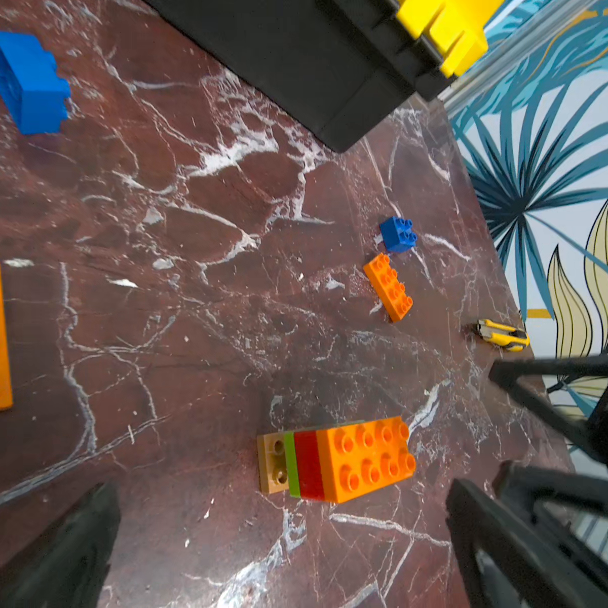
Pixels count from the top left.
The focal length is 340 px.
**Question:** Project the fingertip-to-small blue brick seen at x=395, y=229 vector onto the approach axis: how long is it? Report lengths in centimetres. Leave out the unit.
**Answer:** 22.6

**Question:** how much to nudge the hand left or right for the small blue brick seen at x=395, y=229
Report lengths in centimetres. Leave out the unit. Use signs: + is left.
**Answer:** -9.9

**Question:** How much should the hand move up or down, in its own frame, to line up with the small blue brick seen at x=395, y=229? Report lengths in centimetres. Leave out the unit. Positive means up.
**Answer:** 0.9

